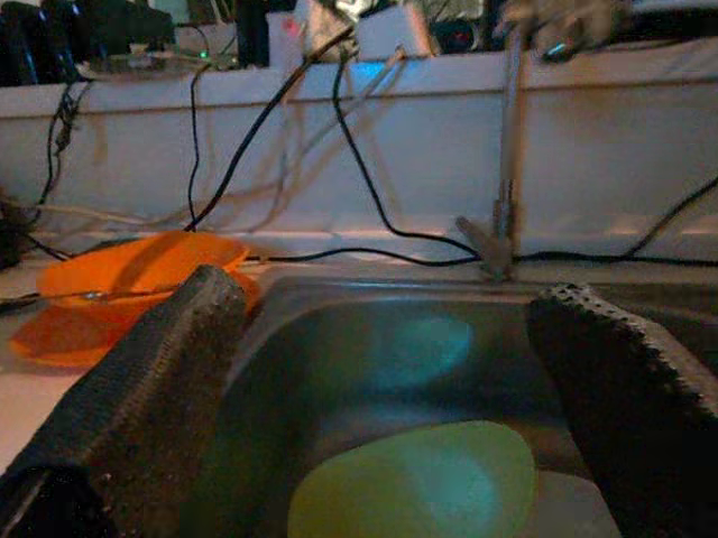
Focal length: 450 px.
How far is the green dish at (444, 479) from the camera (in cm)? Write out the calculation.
Real span ≈ 22.8 cm
Opposite edges: (304, 479), (536, 479)
Span in pixels = 536 - 304 = 232 px
Depth = focal length · real span / span in pixels = 450 · 22.8 / 232 = 44.2 cm
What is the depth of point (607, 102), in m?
0.463
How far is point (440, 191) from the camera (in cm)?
52.9
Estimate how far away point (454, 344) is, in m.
0.502
